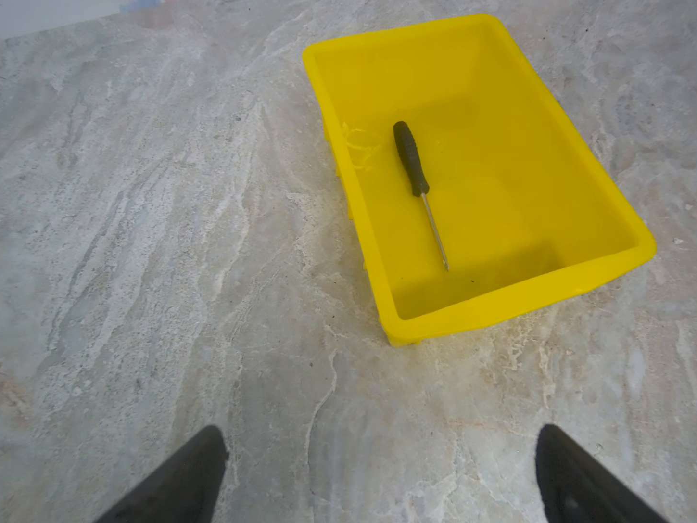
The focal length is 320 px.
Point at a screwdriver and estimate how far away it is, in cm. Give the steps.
Location: (405, 142)
Opposite edges: (398, 122), (446, 270)
Apparent span = sqrt((446 - 398)^2 + (270 - 122)^2) = 156 px
True span ≈ 13.9 cm
Distance from the camera = focal length * true span / apparent span = 320 * 13.9 / 156 = 28.5 cm
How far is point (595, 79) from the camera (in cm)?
37.7
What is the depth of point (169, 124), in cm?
32.9
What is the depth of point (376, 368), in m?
0.236
